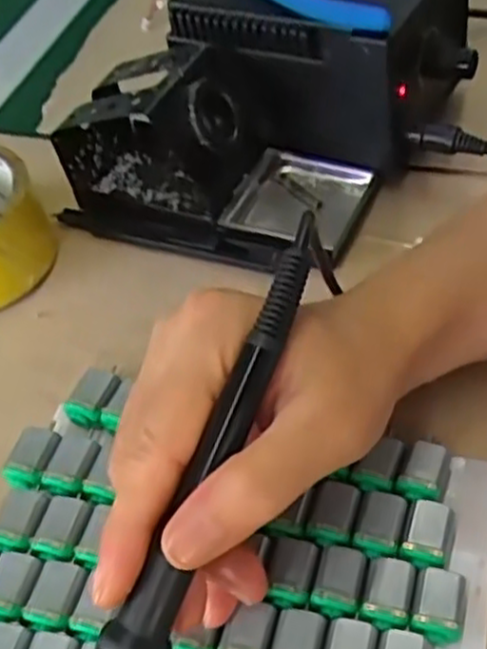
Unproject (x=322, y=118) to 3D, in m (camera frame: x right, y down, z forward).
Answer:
(0.046, -0.113, 0.424)

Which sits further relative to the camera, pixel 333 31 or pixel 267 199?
pixel 267 199

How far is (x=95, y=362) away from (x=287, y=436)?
0.180 metres

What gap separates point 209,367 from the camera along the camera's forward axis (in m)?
0.237

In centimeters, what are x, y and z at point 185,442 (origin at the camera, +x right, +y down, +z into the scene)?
(-1.8, 3.8, 23.1)

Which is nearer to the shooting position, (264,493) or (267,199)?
(264,493)

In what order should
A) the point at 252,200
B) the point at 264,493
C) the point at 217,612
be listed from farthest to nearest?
1. the point at 252,200
2. the point at 217,612
3. the point at 264,493

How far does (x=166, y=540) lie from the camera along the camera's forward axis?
0.693 feet

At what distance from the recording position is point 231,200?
431 millimetres

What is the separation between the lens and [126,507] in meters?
0.225

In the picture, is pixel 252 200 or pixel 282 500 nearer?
pixel 282 500

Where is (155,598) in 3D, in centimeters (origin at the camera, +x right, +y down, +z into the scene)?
(-2.7, 8.5, 22.1)

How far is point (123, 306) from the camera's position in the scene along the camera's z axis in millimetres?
397

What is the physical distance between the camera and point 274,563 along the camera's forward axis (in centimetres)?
27.5

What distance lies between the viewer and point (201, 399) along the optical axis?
235mm

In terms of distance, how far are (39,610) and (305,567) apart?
0.104 m

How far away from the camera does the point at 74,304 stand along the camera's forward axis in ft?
1.339

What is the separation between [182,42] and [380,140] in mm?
123

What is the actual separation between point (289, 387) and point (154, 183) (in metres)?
0.255

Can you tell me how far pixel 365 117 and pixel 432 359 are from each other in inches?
6.79

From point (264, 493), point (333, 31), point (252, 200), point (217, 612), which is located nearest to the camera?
point (264, 493)

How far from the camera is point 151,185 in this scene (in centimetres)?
46.3

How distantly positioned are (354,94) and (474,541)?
244 millimetres
